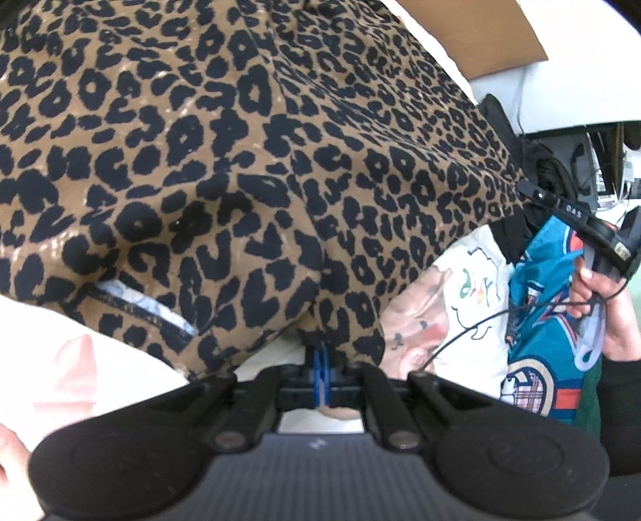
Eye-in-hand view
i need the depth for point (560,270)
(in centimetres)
44.5 centimetres.
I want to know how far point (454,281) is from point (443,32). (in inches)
16.4 inches.
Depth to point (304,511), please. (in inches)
1.5 inches.
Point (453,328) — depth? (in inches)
13.9 inches.
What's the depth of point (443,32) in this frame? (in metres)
0.351 metres.
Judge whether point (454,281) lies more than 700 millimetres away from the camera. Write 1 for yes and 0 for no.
0
